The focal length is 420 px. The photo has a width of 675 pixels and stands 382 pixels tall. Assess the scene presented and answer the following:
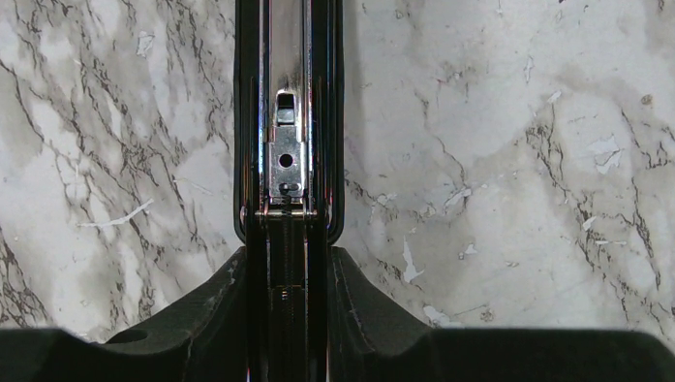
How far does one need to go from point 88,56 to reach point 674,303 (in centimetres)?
28.2

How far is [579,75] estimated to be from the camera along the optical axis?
17.8 centimetres

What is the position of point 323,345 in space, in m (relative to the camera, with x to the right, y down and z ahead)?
(-0.004, 0.047, 0.126)

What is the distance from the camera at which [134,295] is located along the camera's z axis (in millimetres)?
199

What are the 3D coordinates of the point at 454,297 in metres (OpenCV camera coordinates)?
(0.052, 0.047, 0.188)

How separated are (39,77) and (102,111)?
37 mm

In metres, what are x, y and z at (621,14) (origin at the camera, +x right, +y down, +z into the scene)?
(0.113, -0.071, 0.175)

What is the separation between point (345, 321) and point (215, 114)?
0.445ft

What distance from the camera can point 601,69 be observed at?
17.7cm

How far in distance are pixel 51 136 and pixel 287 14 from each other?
14.3cm

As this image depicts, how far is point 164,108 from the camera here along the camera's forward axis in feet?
0.629

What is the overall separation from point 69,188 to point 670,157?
26.8 centimetres

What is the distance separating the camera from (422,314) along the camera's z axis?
0.189 meters

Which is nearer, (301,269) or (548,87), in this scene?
(301,269)

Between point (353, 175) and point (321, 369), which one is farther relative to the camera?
point (353, 175)

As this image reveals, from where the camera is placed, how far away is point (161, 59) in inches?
7.49

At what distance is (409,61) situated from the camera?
18.2 centimetres

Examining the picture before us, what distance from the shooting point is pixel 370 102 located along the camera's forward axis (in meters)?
0.185

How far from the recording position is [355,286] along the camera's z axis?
0.104 meters

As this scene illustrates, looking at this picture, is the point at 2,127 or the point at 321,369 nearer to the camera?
the point at 321,369

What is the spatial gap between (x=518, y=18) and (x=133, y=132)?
0.177m
